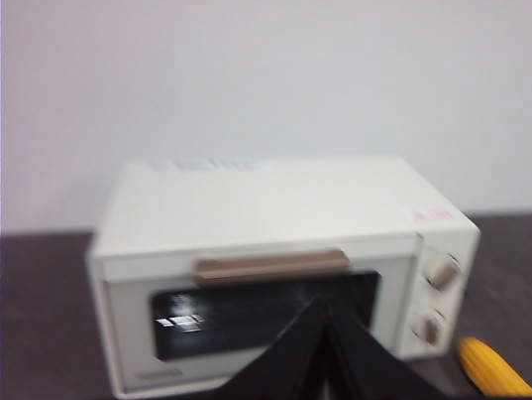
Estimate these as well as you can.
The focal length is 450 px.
Prompt: Still short of the oven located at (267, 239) after the jaws advance 4 in straight ahead?
Response: yes

Prompt: The oven: left or right of the hand?
Response: To line up with the oven, the gripper must shift left.

